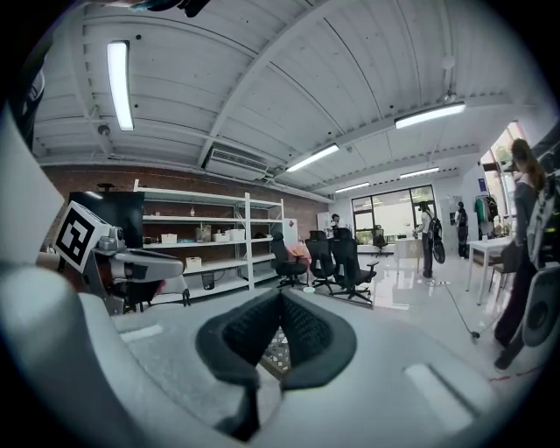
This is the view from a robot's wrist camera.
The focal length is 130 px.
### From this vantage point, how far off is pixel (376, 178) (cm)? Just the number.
400.4

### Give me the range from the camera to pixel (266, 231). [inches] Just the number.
143.4

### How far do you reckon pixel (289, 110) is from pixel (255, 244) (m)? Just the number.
2.973

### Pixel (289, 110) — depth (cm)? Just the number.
162.3

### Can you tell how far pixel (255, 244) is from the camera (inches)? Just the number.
133.9

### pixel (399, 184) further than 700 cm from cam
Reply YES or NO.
NO.

